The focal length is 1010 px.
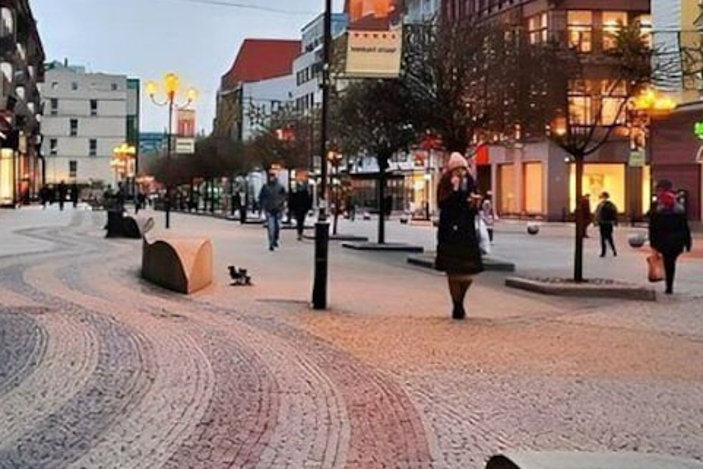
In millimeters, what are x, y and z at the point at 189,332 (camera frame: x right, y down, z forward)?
(-1691, 1022, 10465)

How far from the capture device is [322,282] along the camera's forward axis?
1279 cm

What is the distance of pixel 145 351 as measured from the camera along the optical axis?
9.15 meters

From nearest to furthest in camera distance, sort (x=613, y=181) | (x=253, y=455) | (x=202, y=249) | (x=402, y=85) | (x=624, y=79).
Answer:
(x=253, y=455), (x=202, y=249), (x=624, y=79), (x=402, y=85), (x=613, y=181)

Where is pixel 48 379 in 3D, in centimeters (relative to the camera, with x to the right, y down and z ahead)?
(-235, 113, 771)

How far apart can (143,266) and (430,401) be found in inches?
389

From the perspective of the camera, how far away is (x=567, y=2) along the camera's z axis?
201 feet

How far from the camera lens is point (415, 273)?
19484 millimetres

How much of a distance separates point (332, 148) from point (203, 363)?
31.0 meters

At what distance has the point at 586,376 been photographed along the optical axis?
8.69 meters

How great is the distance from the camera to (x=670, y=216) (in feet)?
55.9

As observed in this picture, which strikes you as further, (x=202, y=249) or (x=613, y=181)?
(x=613, y=181)

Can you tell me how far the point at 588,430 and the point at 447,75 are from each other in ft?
52.2

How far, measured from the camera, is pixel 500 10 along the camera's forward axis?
66.3m

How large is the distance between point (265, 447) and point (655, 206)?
1285 centimetres

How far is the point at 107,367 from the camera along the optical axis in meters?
8.30

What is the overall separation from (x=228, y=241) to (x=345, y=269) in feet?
32.5

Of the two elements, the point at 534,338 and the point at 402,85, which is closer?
the point at 534,338

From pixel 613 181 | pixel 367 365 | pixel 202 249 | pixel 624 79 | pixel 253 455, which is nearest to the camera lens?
pixel 253 455

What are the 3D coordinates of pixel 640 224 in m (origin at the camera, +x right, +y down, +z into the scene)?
(14.67, -0.53, 53.49)

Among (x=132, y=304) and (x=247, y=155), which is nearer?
(x=132, y=304)

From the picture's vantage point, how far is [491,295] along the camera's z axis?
15508 millimetres

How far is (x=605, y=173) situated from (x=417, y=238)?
28273 mm
